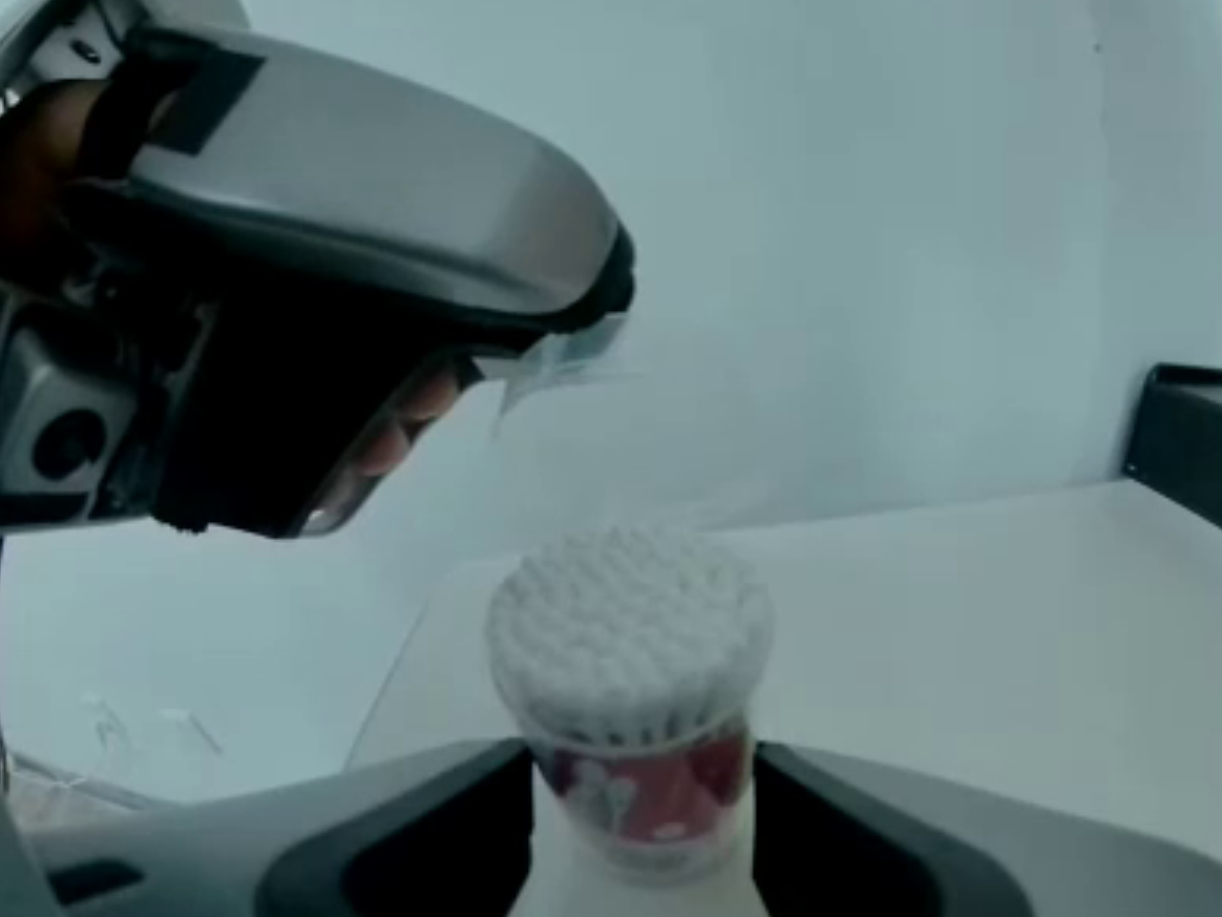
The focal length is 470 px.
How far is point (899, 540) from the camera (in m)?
0.23
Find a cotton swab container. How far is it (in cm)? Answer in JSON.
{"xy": [631, 641], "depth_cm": 8.4}
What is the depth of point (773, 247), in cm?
33.8
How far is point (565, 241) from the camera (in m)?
0.06
